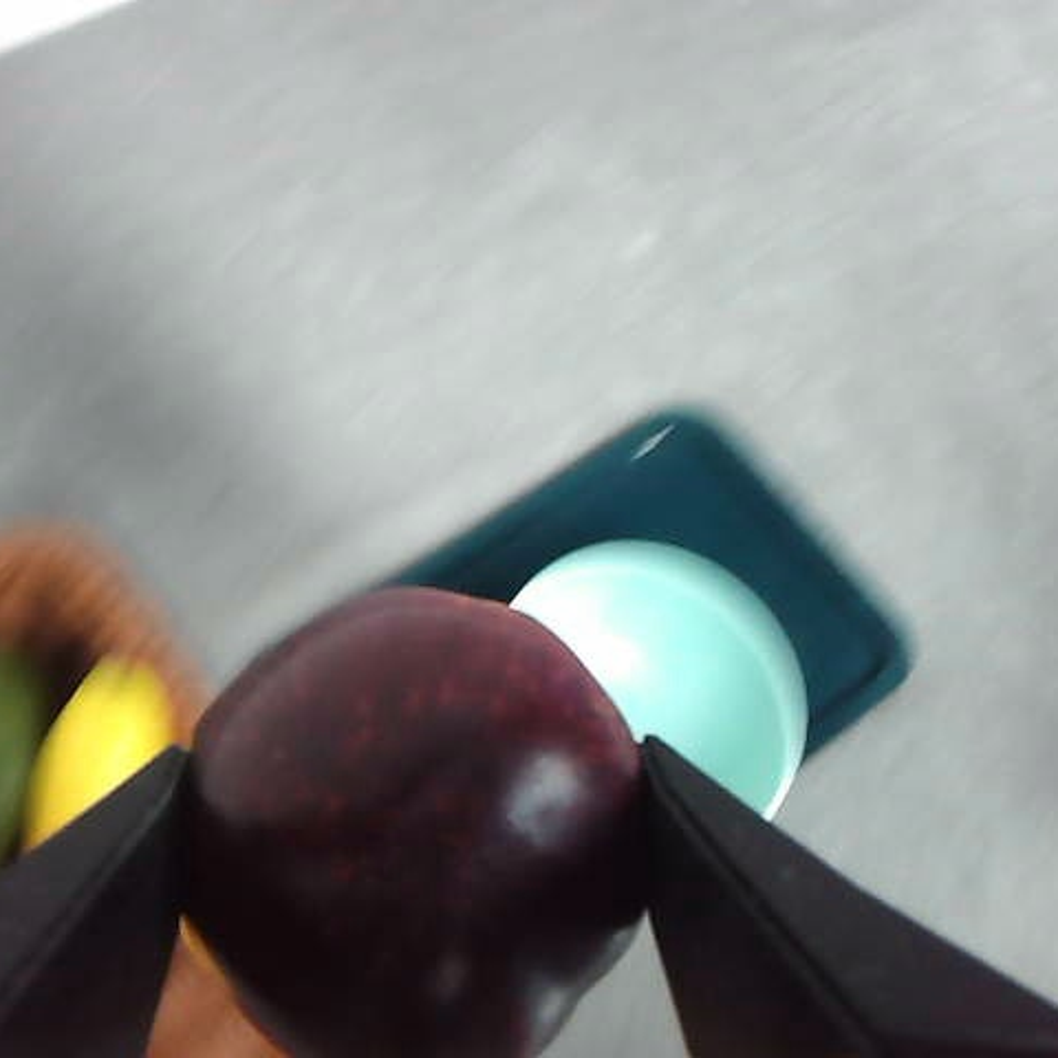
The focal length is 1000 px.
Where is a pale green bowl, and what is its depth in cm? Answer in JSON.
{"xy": [682, 644], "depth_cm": 41.8}
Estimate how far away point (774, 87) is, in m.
0.573
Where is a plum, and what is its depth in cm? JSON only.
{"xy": [417, 871], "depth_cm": 9.6}
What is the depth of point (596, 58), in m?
0.568
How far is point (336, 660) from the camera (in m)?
0.111
